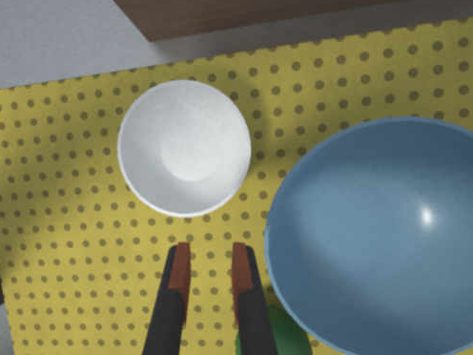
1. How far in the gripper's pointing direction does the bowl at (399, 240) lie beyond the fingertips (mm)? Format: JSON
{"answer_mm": 65}
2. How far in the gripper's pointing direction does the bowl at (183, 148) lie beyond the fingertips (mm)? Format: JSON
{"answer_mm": 116}
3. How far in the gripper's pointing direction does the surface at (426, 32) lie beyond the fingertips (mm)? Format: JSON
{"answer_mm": 124}
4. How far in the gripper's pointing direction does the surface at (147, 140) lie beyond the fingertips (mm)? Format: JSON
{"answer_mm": 114}
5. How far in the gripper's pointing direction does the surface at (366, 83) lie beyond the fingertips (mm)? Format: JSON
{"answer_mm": 117}
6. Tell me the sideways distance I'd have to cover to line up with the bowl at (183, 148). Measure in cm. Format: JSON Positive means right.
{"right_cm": -2.8}
